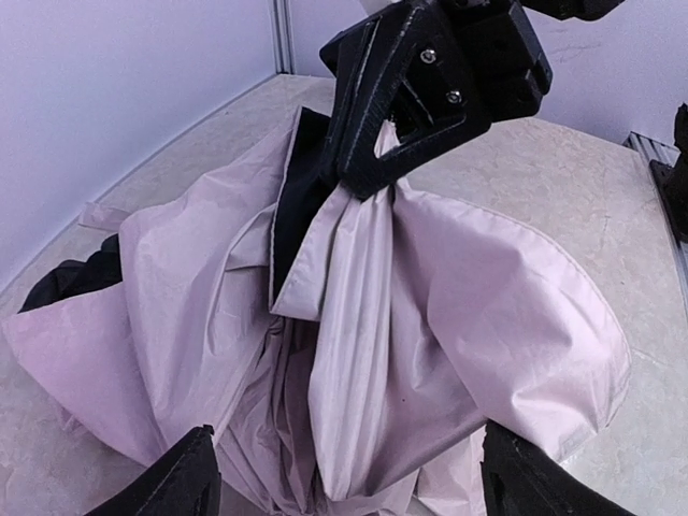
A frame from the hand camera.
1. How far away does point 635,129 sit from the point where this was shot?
54.5 cm.
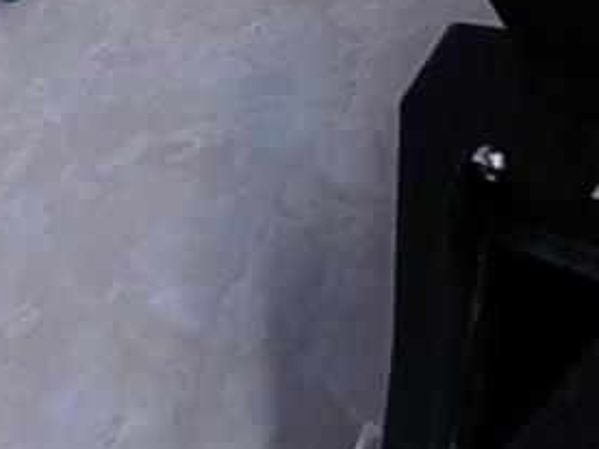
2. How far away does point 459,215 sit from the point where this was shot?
11.7 cm.
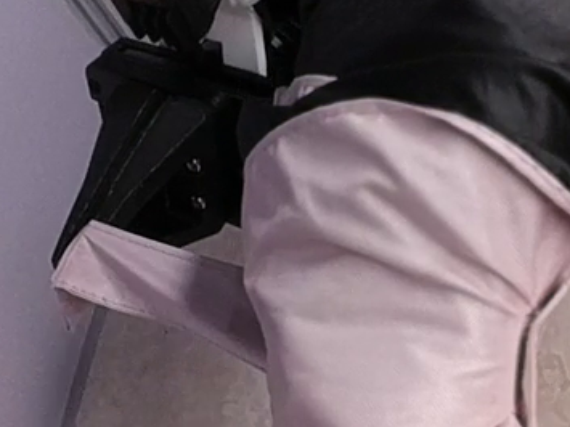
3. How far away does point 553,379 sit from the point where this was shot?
37.4 cm.
